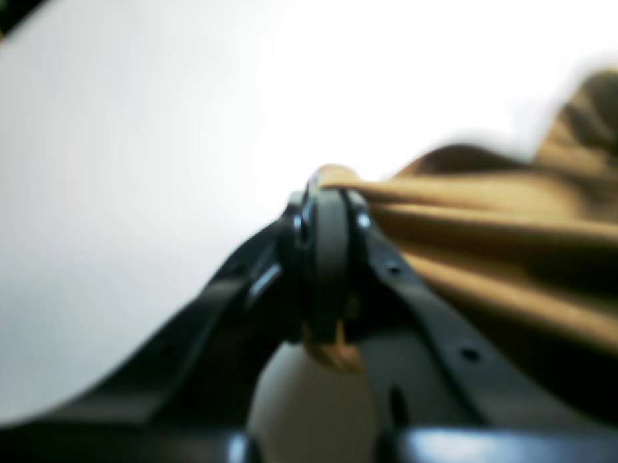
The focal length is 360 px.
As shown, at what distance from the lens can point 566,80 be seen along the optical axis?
30.4 cm

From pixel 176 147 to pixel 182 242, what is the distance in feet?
0.248

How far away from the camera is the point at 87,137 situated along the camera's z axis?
10.35 inches

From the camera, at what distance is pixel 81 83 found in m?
0.290

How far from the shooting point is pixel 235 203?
239mm

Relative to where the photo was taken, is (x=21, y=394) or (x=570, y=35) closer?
(x=21, y=394)

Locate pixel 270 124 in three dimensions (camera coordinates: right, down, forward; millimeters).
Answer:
(-28, -79, 269)

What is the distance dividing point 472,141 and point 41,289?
30.0 cm

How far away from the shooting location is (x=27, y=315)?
0.205m

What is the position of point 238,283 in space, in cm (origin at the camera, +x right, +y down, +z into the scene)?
(-1.5, 1.1, 8.0)

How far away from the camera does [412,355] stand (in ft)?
0.229

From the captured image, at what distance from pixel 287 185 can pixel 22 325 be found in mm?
172

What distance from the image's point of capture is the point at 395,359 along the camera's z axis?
7.7 centimetres

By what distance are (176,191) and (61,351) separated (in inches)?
4.43

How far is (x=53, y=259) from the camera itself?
0.220 meters

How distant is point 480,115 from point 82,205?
292 millimetres

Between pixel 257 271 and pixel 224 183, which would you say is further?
pixel 224 183

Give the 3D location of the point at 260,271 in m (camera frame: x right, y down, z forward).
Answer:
(-0.011, 0.010, 0.086)

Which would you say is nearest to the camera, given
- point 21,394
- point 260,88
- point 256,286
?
point 256,286

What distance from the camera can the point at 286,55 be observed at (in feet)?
0.994

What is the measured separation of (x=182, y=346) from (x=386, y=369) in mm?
46

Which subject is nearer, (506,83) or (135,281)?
(135,281)

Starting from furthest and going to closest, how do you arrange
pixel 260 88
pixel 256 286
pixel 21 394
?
pixel 260 88, pixel 21 394, pixel 256 286
